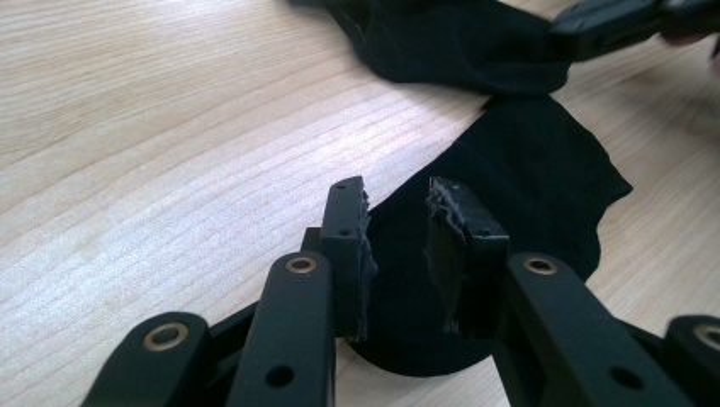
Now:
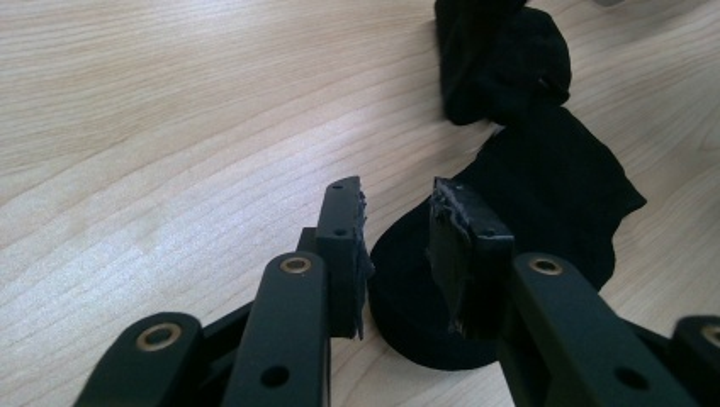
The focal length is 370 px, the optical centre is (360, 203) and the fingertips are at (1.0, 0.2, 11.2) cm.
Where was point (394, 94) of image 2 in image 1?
[362, 82]
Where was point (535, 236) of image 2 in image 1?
[517, 228]
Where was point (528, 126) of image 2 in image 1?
[509, 111]
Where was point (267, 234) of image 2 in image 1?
[224, 236]
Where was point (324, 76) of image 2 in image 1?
[287, 65]
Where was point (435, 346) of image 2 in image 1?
[407, 352]
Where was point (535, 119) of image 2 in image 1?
[517, 104]
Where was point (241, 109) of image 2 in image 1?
[196, 102]
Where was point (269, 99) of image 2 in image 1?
[226, 90]
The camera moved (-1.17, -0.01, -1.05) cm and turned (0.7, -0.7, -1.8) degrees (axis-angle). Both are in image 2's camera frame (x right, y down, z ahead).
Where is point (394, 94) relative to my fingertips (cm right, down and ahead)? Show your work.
In image 1: (362, 82)
Lens distortion: small
Corrected for the turn = (362, 82) rotated by (-0.7, 0.7, 1.8) degrees = (370, 87)
Parallax in x = 370 − 394 = -24 px
Pixels from centre = 370 − 360 = 10 px
Depth = (focal length × move right − pixels from centre × move ahead) ÷ parallax = (370 × (-1.17) − 10 × (-1.05)) ÷ (-24) = (-432.9 − (-10.5)) ÷ (-24) = -422.4 ÷ (-24) = 17.6 cm
Right of the camera = (x − centre x) × depth ÷ focal length = (394 − 360) × 17.6 ÷ 370 = 1.6 cm
Down from the camera = (y − centre y) × depth ÷ focal length = (94 − 203) × 17.6 ÷ 370 = -5.2 cm
Offset = (right, down, depth) − fingertips = (1.6, -5.2, 17.6) − (1.0, 0.2, 11.2) = (0.6, -5.4, 6.4) cm
If I closed now, would that point be between the fingertips? no
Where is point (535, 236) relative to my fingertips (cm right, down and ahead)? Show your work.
In image 1: (517, 228)
Lens distortion: small, but the shift is too small to rely on once the turn is undone
Depth ≈ 17.0 cm
Right of the camera = (x − centre x) × depth ÷ focal length = (535 − 360) × 17.0 ÷ 370 = 8.0 cm
Down from the camera = (y − centre y) × depth ÷ focal length = (236 − 203) × 17.0 ÷ 370 = 1.5 cm
Offset = (right, down, depth) − fingertips = (8.0, 1.5, 17.0) − (1.0, 0.2, 11.2) = (7.0, 1.3, 5.8) cm
If I closed now, would that point be between the fingertips? no
